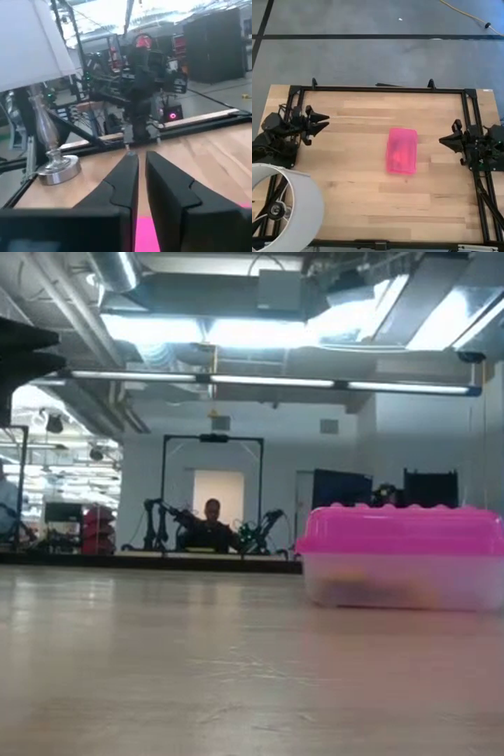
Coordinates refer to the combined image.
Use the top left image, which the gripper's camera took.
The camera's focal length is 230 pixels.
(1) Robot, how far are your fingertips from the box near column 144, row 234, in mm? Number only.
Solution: 304
